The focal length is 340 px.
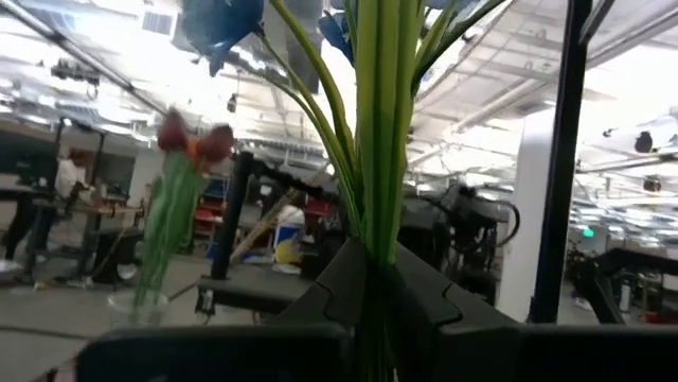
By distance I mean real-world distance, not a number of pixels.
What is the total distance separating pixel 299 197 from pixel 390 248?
1.251 m

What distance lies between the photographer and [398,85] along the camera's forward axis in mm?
89

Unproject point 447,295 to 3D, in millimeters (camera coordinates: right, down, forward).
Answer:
(21, 20, 69)

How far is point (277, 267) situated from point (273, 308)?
36.4 cm

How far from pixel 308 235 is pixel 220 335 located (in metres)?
1.342

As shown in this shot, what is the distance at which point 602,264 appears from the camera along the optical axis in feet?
2.541

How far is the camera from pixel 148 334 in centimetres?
3.5

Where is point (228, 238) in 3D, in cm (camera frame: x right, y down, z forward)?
(-34.5, 13.4, 104.3)

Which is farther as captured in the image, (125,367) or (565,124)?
(565,124)

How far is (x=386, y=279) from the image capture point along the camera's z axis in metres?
0.087

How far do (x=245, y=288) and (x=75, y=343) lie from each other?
2.232 m

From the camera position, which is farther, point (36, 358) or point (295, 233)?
point (36, 358)

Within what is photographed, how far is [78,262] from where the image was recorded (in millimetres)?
3791

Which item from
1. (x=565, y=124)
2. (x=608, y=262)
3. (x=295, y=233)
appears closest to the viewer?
(x=565, y=124)

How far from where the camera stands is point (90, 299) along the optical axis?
3.182 meters

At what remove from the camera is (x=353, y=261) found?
8.7 cm

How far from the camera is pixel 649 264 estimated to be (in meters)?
0.706

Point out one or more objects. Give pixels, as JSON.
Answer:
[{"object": "blue heads", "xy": [216, 25]}]
